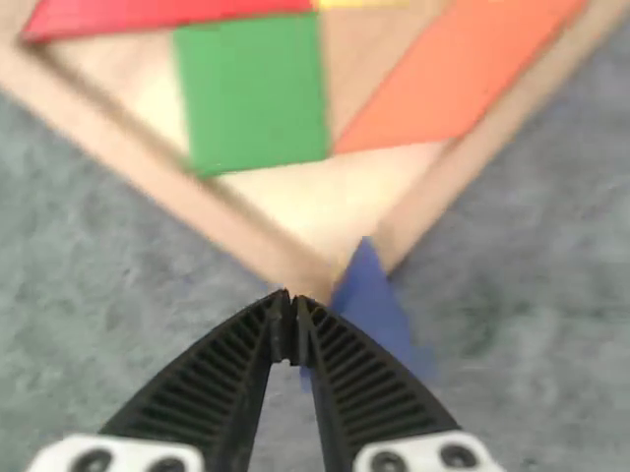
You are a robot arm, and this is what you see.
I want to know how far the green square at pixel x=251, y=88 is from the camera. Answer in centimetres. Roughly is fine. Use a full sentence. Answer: Measured from the camera, the green square at pixel x=251, y=88 is 12 cm away.
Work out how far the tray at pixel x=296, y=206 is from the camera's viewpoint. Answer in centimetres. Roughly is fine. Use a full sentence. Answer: The estimated depth of the tray at pixel x=296, y=206 from the camera is 13 cm.
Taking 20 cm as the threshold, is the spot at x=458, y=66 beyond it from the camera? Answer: No.
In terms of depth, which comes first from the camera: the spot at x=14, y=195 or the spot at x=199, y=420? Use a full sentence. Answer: Of the spot at x=14, y=195 and the spot at x=199, y=420, the camera is closer to the spot at x=199, y=420.
